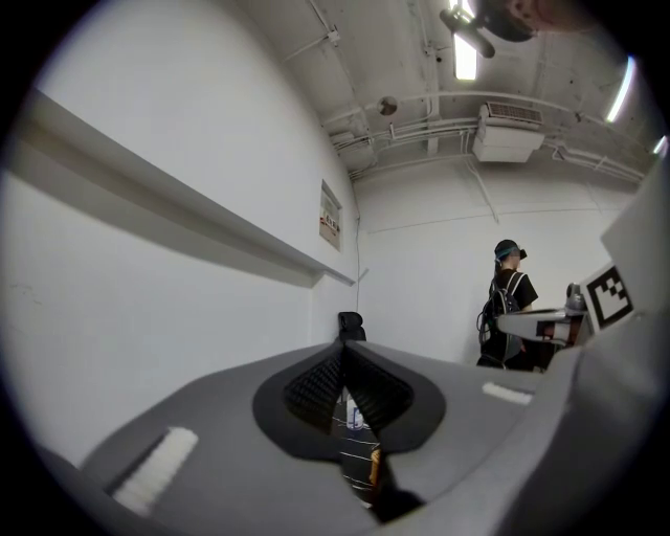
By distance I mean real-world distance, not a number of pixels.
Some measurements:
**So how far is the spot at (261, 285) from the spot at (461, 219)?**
About 209.8cm

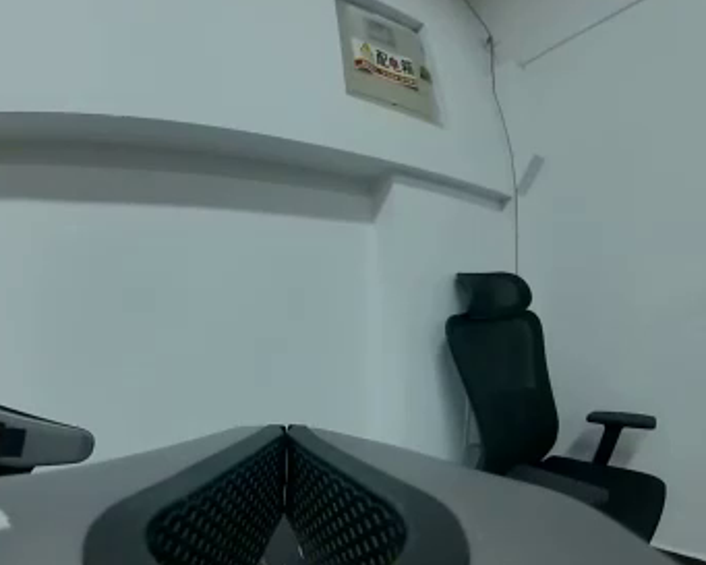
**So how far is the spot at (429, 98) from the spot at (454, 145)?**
About 22.2cm

